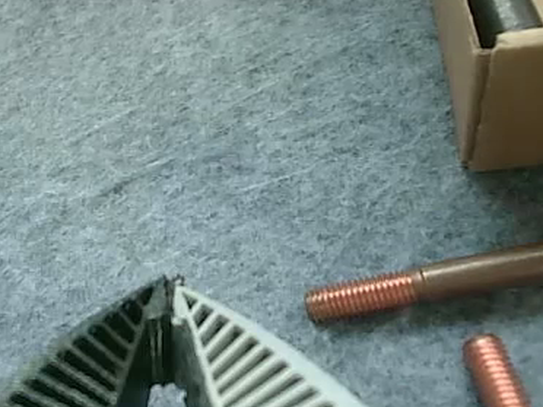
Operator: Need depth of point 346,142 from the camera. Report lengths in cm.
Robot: Approximately 19.8 centimetres.
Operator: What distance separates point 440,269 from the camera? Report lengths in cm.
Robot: Approximately 16.6 centimetres.
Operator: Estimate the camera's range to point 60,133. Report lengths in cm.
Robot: Approximately 22.2 centimetres.
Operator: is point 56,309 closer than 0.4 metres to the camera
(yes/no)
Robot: Yes.
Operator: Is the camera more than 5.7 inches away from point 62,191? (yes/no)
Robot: Yes.
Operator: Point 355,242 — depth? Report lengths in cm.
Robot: Approximately 18.3 centimetres.
